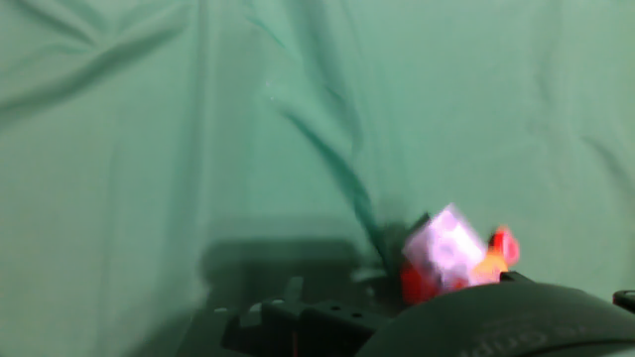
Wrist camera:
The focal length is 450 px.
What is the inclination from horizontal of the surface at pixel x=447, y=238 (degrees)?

26

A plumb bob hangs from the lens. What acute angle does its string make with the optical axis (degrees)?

10

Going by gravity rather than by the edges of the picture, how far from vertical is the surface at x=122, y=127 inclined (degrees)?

90

